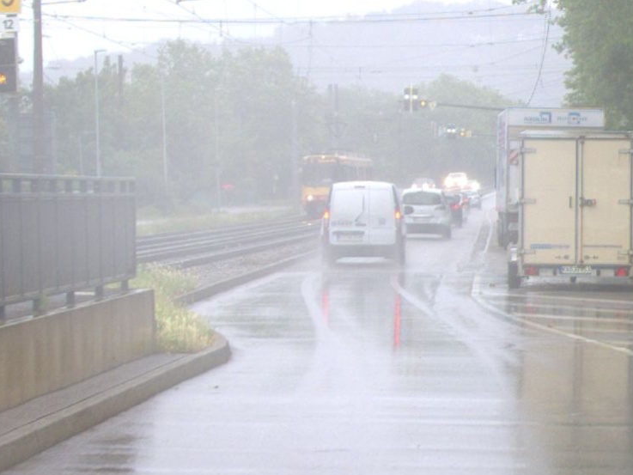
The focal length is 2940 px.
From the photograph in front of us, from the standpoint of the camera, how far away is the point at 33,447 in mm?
16519

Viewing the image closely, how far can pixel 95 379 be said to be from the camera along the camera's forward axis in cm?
2127

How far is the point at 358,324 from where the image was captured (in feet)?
202

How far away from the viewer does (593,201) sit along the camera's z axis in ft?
157

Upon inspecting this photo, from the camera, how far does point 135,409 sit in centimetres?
2005

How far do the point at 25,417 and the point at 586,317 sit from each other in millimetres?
30370

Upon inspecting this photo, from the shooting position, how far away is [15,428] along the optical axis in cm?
1721

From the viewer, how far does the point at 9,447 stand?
16.2m

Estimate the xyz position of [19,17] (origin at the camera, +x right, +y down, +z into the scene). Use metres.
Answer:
(-2.94, -2.17, 29.44)

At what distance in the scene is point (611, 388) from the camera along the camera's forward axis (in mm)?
47837

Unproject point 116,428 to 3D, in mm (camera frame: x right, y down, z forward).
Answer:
(-1279, 1214, 18997)

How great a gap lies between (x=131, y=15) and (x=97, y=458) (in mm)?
13196

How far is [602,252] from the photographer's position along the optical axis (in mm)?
47875

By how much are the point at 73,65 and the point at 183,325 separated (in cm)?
444

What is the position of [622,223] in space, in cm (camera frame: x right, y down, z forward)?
(498, -22, 4782)

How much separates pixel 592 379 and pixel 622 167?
348 centimetres
